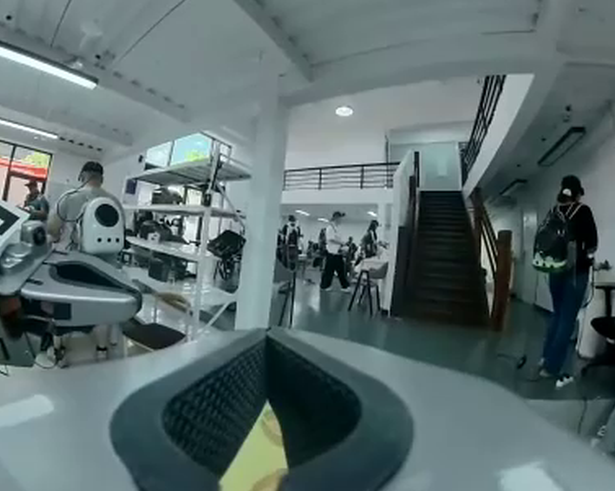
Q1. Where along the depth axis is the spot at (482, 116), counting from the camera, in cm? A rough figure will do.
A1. About 373cm from the camera.

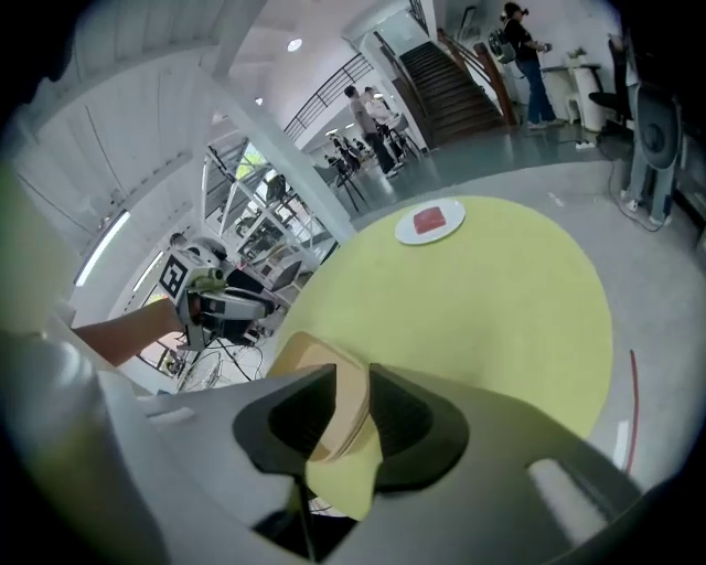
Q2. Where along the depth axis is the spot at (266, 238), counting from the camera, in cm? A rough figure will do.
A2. About 214cm from the camera.

